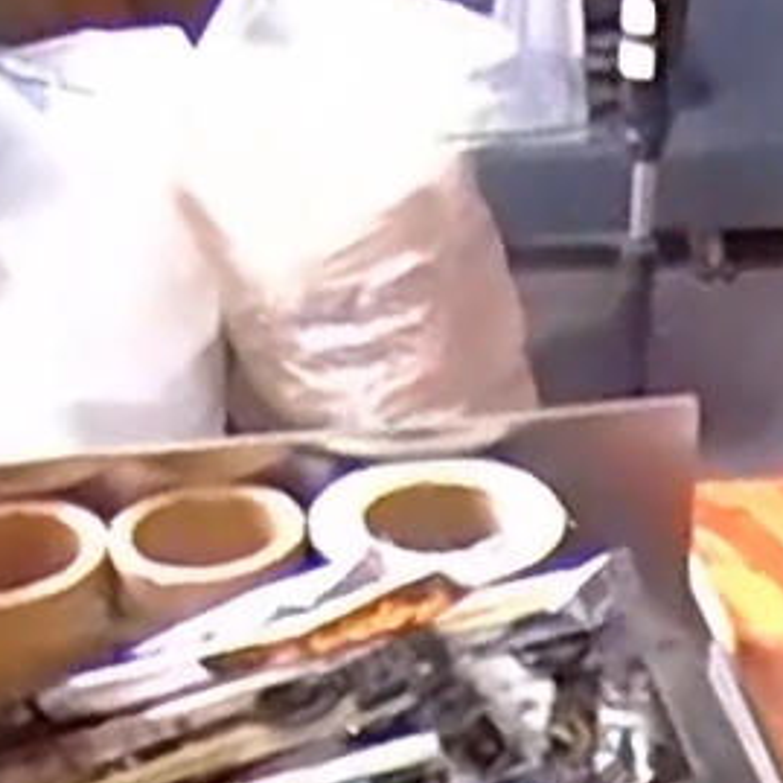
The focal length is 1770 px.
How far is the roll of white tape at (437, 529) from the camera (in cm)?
87.0
